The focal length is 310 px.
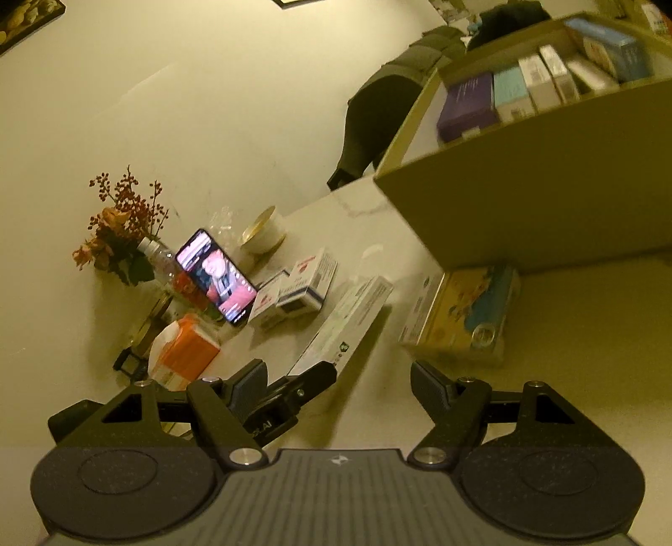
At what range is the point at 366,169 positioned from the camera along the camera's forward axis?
1.248 m

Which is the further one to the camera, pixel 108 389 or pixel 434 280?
pixel 108 389

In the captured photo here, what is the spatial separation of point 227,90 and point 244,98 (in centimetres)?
7.3

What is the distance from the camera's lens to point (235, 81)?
0.921m

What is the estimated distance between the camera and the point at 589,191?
0.130 m

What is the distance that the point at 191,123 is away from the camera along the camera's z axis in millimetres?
814

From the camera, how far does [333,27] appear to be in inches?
51.51

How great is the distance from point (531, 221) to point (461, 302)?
7.6cm

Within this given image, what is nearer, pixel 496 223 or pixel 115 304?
pixel 496 223

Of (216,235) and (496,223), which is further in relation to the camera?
(216,235)

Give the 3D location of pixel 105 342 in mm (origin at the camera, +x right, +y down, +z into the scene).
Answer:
(-580, 132, 617)

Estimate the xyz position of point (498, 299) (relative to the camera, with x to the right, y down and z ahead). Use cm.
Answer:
(10.7, 0.6, 19.1)

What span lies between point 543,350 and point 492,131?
0.440 feet

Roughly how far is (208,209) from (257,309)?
0.563 meters

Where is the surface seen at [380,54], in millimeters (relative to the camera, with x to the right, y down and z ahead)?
(271, -1505, 1583)

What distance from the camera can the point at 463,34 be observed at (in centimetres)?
214.6

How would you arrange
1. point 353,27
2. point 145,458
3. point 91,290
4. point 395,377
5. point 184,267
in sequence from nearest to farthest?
1. point 145,458
2. point 395,377
3. point 184,267
4. point 91,290
5. point 353,27

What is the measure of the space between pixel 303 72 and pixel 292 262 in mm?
1094

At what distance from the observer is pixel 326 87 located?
4.028 feet

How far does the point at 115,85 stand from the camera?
24.57 inches

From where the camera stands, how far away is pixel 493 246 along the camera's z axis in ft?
0.657

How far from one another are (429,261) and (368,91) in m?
1.031

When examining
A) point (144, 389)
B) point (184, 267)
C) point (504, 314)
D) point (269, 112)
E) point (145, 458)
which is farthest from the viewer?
point (269, 112)
